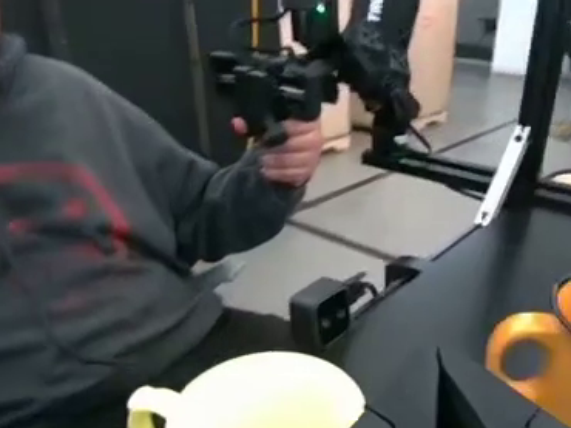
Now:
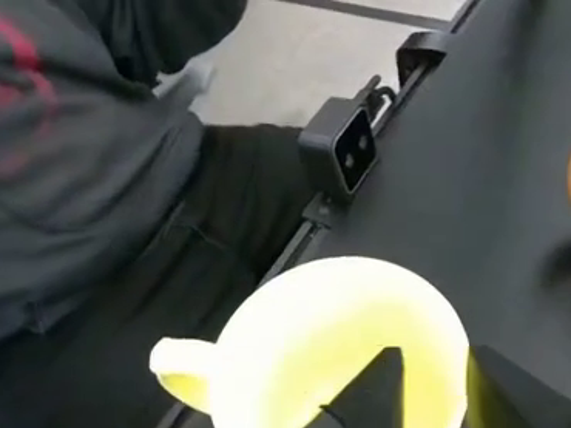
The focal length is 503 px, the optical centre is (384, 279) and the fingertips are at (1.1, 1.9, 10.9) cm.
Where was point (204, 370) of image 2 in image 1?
[168, 414]
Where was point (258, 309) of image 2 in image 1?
[225, 377]
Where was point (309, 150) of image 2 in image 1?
[296, 306]
